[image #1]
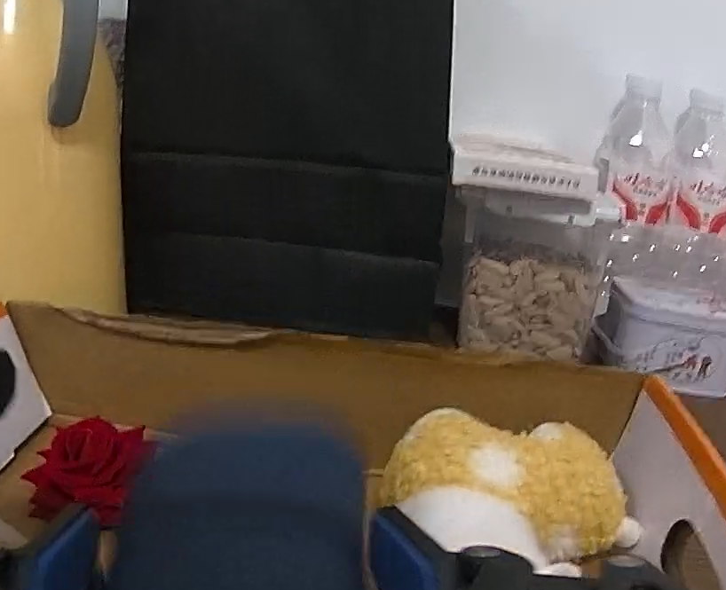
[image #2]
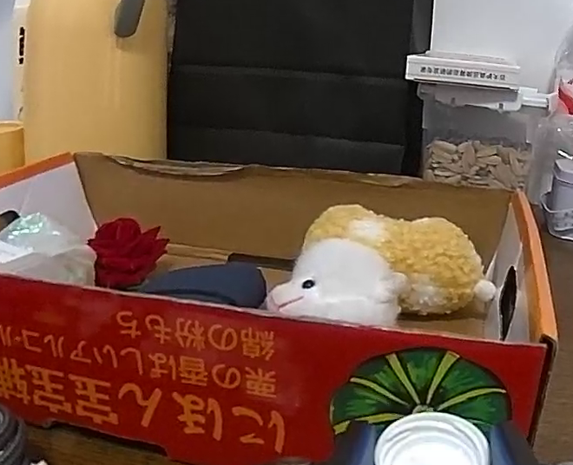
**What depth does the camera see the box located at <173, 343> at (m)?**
0.217

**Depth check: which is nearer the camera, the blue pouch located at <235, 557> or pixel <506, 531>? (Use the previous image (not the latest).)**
blue pouch located at <235, 557>

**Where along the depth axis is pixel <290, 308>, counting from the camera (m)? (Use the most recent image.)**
0.297

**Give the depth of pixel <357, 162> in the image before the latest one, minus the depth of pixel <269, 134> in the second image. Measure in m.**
-0.165

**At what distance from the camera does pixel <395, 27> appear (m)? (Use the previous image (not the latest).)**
0.436

